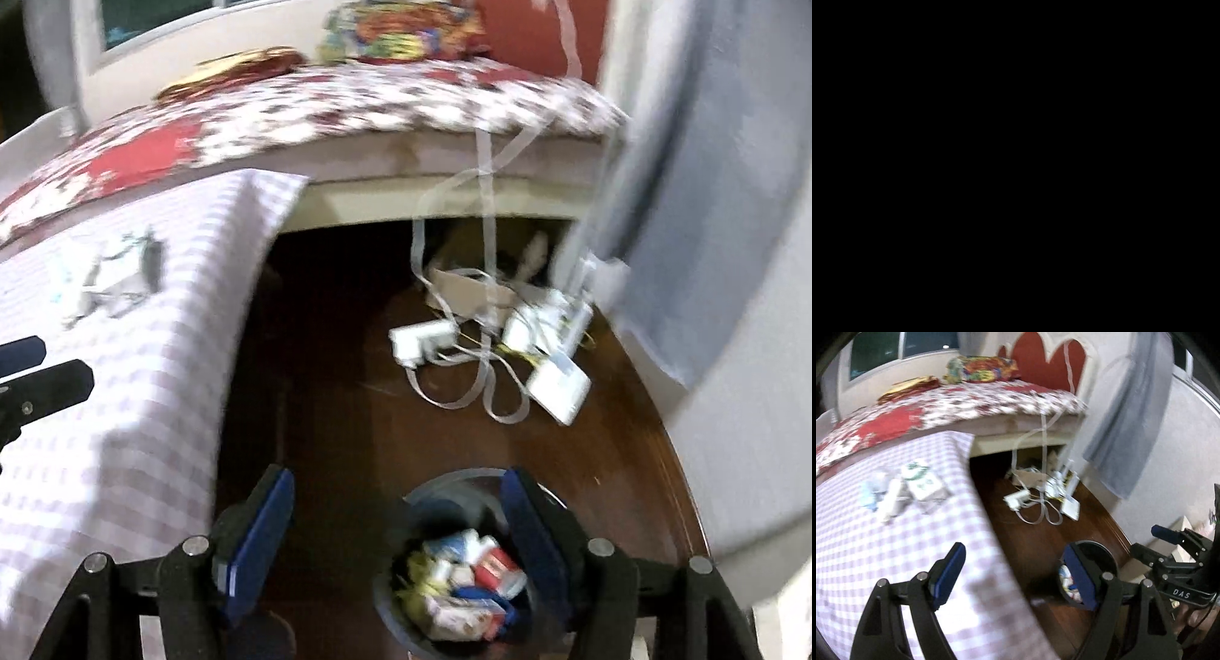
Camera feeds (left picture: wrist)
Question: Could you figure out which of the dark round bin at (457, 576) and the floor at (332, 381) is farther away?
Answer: The floor

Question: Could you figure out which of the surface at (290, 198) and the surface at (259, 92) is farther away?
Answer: The surface at (259, 92)

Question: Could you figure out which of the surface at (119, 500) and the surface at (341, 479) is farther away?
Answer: The surface at (341, 479)

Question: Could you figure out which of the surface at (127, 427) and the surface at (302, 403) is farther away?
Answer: The surface at (302, 403)

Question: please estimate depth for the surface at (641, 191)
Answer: Roughly 44.8 cm

